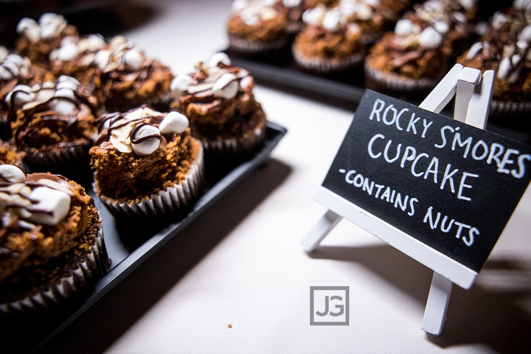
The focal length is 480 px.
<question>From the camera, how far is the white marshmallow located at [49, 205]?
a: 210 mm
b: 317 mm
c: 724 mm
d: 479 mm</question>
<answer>a</answer>
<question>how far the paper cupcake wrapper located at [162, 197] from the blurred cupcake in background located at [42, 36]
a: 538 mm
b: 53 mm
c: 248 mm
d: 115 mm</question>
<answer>c</answer>
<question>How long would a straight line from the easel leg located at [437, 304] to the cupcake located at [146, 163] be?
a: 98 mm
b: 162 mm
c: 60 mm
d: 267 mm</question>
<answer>b</answer>
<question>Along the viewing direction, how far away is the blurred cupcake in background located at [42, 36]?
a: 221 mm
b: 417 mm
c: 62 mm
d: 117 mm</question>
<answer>b</answer>
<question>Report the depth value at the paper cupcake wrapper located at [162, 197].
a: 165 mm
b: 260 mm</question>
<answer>b</answer>
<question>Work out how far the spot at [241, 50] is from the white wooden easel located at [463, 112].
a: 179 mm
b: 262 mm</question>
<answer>b</answer>
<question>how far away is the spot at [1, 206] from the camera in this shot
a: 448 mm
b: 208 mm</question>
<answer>b</answer>
